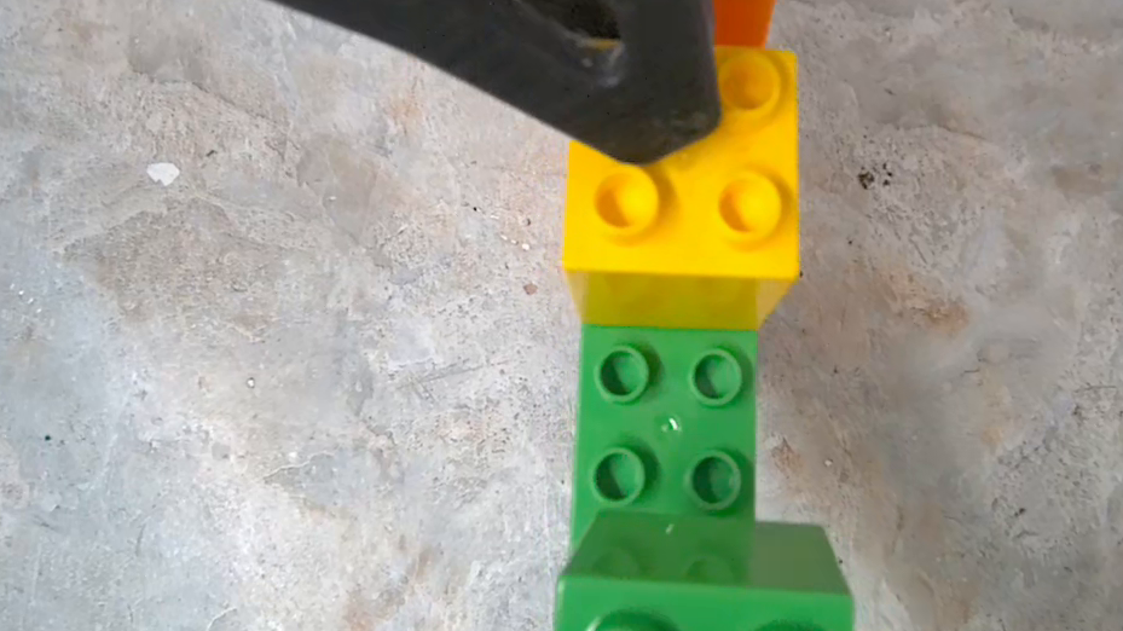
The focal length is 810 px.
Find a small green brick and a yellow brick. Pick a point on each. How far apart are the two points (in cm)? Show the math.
Small green brick: pixel (705, 608), depth ≈ 8.7 cm
Yellow brick: pixel (681, 231), depth ≈ 10.8 cm
Offset in the image plane ≈ 3.7 cm
Depth offset = 10.8 − 8.7 = 2.1 cm
Straight-line distance = √(offset in the image plane² + depth offset²) = √(3.7² + 2.1²) = 4.3 cm
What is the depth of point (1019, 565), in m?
0.234
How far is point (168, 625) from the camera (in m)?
0.222
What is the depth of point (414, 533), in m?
0.231
